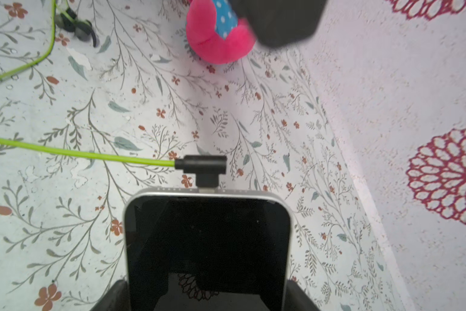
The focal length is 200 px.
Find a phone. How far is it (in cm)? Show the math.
Pixel: (207, 241)
Opposite edges: (127, 275), (286, 275)
Size in pixels = 286 − 127 = 159 px
Real size ≈ 7.3 cm
Distance = focal length × real size / size in pixels = 200 × 7.3 / 159 = 9.2 cm
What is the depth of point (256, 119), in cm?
37.5
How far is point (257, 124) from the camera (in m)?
0.373
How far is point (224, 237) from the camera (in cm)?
9.3
